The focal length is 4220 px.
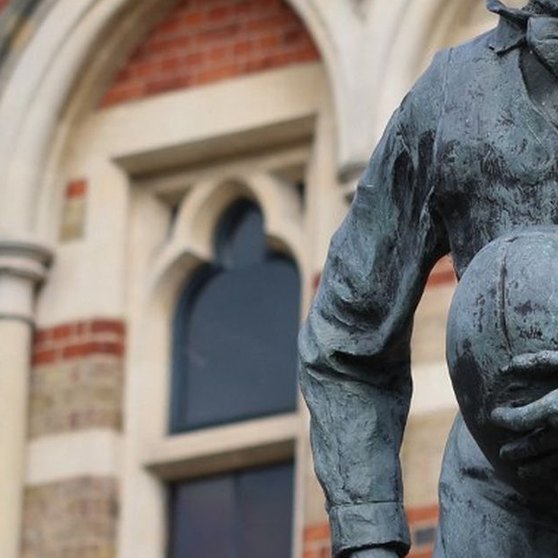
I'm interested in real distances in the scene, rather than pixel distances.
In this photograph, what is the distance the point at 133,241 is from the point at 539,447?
849 centimetres

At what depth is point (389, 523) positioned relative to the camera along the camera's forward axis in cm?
525

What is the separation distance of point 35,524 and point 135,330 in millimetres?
689

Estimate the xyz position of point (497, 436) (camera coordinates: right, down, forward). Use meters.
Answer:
(0.25, 0.18, 4.91)

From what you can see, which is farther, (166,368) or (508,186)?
(166,368)

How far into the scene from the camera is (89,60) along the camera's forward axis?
1339 cm

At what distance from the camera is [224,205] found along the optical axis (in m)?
13.2

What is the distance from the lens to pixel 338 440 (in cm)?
532

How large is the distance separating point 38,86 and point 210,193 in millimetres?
655

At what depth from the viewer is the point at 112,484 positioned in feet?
42.6

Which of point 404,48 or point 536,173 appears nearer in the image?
point 536,173

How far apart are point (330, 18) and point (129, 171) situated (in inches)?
41.1

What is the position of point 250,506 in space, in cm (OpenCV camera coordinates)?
(-9, 70, 1293)

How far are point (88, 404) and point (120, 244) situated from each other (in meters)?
0.54

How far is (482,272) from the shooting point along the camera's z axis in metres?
4.92

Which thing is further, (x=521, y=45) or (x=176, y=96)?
(x=176, y=96)

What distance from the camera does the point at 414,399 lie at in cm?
1211

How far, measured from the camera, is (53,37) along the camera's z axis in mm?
13355

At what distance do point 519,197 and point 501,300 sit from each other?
0.96ft

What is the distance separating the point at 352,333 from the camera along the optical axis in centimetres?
540

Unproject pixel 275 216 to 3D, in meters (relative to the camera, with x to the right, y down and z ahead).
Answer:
(-0.01, -0.19, 12.98)
